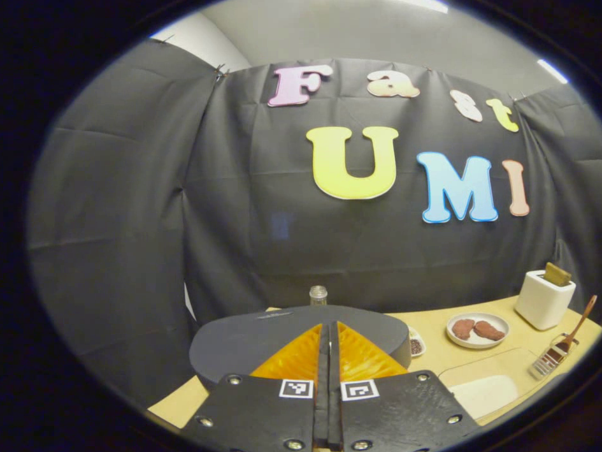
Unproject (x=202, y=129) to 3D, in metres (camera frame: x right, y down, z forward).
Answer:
(-0.513, -0.540, 0.827)

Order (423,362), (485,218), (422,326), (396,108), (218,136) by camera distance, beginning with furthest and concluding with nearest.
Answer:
(218,136) > (396,108) > (485,218) > (422,326) > (423,362)

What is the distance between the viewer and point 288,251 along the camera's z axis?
0.73m

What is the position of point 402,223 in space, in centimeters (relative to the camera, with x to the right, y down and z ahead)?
(35.9, -1.1, 65.5)

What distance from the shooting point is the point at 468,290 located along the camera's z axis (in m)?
0.59

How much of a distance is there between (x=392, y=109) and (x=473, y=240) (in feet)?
2.31

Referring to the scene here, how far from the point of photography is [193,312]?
2.614 feet

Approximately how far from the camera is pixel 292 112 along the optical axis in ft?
2.50

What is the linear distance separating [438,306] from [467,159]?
71.9cm

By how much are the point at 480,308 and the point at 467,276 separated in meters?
0.17

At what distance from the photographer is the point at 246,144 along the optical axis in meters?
0.78

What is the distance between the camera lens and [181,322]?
67.3cm

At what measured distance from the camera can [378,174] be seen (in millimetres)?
664

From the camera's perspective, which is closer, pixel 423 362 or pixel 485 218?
pixel 423 362

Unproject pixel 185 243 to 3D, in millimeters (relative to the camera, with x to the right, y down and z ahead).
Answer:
(-507, 82, 787)

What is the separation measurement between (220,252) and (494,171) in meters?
1.25

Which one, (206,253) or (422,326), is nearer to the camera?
(422,326)

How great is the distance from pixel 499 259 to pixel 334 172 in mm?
829

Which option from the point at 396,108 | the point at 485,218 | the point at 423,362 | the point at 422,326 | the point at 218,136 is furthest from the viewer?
the point at 218,136

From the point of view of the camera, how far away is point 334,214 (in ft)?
2.28

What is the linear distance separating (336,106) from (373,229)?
2.022 feet

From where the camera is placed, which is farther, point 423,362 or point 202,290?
point 202,290

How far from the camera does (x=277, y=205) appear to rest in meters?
0.73
